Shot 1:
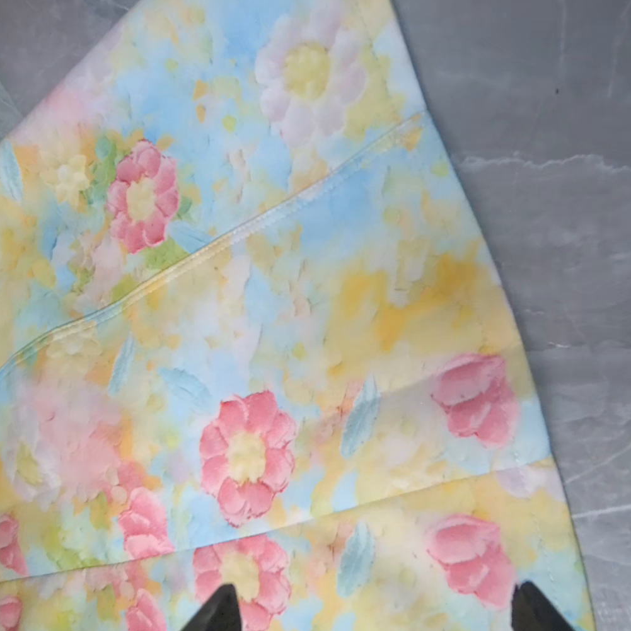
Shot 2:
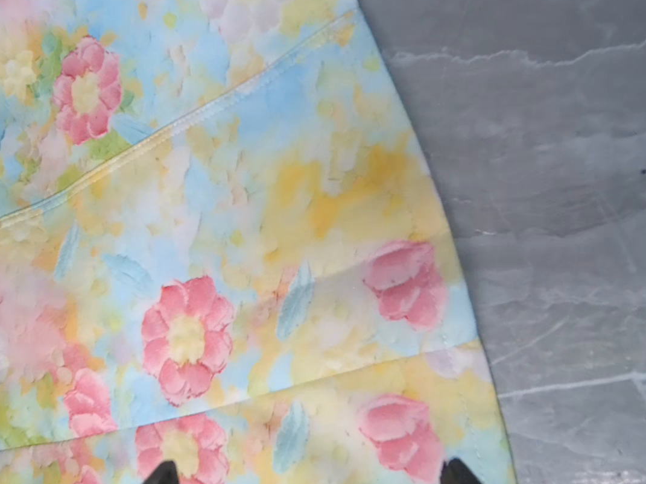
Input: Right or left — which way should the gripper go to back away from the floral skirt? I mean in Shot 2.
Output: Right
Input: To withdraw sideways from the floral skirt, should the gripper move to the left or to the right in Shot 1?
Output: Right
